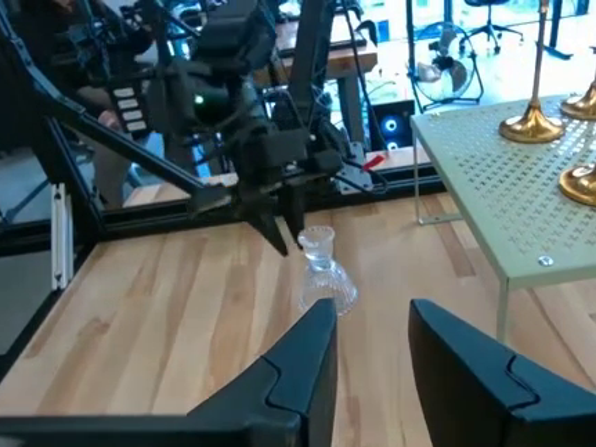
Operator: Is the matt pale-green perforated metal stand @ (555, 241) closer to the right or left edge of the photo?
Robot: right
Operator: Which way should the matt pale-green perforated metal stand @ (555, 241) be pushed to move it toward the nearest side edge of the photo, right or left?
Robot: right
